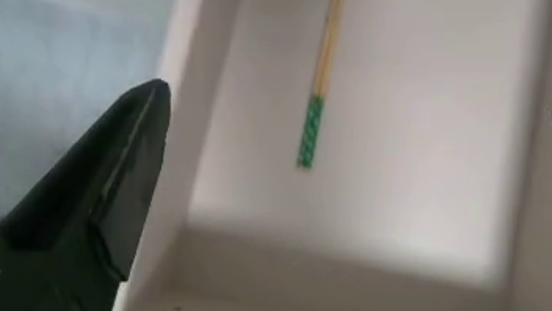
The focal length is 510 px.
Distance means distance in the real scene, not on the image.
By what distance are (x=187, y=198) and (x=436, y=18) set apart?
301 mm

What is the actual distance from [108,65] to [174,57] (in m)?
0.498

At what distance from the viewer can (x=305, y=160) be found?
1.668 ft

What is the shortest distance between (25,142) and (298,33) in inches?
23.48

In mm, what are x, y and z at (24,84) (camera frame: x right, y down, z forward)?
(-419, -122, 896)

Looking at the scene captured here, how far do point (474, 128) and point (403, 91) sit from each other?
78 millimetres

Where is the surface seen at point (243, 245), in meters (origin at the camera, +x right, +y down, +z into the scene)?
(-0.030, 0.087, 0.517)

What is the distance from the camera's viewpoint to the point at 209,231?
520 mm

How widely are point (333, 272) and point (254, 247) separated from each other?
0.264 feet

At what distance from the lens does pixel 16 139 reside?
90.3 centimetres

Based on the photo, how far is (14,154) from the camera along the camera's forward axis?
2.970 feet

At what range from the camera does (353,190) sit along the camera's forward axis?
50.5 cm

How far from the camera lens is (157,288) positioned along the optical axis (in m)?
0.474

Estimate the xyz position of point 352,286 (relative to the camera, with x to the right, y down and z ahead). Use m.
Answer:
(0.075, 0.127, 0.508)

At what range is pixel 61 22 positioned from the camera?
884 mm

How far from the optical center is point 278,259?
1.686ft

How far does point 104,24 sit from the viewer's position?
2.880 feet

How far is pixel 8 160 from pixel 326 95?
64.0 centimetres
